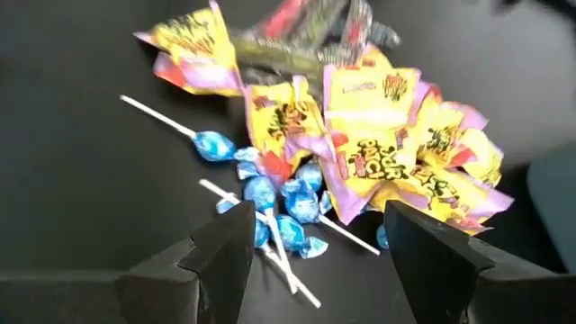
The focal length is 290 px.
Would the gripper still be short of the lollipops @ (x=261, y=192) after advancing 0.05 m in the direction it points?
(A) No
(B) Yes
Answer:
(B)
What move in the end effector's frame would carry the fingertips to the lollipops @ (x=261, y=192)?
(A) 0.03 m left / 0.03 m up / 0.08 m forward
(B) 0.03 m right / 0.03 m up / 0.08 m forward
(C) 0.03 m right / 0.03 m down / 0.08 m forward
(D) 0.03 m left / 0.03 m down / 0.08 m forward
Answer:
(D)
